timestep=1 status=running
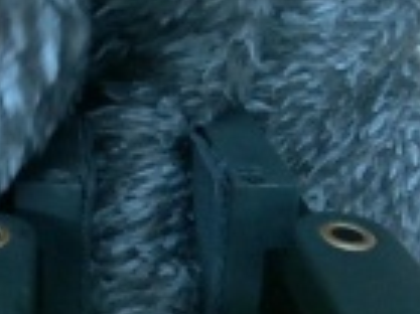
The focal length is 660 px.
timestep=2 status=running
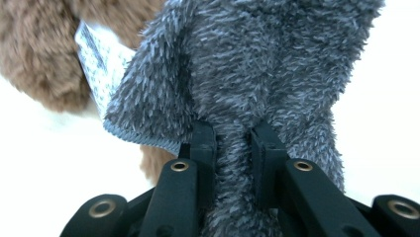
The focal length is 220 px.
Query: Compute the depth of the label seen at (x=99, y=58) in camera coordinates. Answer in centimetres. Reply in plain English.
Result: Depth: 13.5 cm.
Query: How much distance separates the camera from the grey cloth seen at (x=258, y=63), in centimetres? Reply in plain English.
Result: 8.2 cm from the camera.
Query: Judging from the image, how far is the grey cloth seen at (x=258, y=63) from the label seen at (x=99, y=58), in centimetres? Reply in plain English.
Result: Around 10.4 cm.
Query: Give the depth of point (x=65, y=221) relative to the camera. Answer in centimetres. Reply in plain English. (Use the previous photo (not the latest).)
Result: It's roughly 7.7 cm from the lens.
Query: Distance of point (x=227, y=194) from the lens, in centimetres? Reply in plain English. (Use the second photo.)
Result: It's about 8.2 cm away.
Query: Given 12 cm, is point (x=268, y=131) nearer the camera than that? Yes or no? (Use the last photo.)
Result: yes
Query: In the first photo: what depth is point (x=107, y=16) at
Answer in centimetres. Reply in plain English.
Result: It's about 9.3 cm away.
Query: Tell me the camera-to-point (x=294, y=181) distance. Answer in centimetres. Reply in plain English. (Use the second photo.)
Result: Point (x=294, y=181) sits about 6.2 cm away.
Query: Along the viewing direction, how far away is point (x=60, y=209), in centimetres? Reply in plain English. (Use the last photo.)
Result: 14.0 cm from the camera.
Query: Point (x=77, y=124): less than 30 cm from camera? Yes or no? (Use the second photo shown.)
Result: yes
